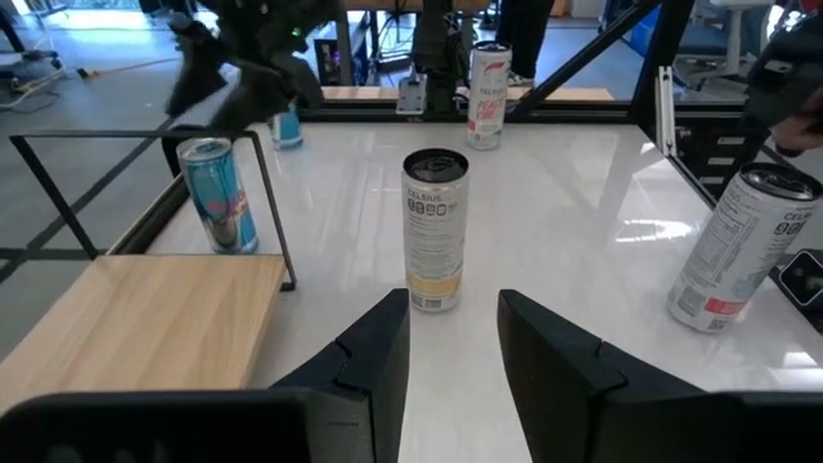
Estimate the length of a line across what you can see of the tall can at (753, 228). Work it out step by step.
Real size ~ 16.1 cm
Edges: (696, 329), (788, 168)
Apparent size = sqrt((788 - 696)**2 + (329 - 168)**2) = 185 px
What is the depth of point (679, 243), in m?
0.513
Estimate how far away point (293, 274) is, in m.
0.444
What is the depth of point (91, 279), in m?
0.396
